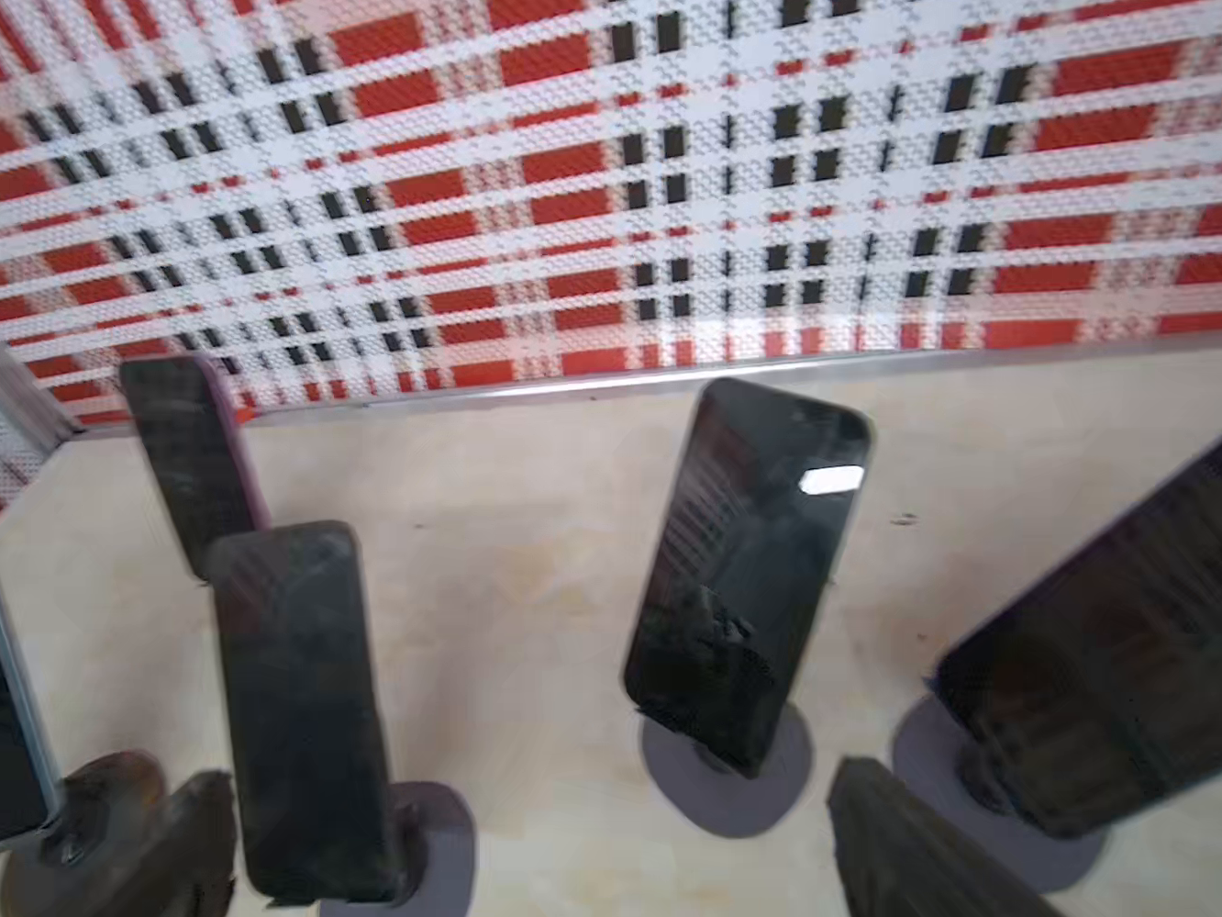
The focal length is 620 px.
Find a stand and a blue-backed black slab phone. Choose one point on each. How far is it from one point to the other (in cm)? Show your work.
Stand: at (735, 806), depth ≈ 30.4 cm
Blue-backed black slab phone: at (288, 591), depth ≈ 25.9 cm
Offset in the image plane ≈ 22.9 cm
Depth offset = 30.4 - 25.9 = 4.5 cm
Straight-line distance = √(offset in the image plane² + depth offset²) = √(22.9² + 4.5²) = 23.3 cm
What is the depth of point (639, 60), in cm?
42.7
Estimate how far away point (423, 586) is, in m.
0.440
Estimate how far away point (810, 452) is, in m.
0.241
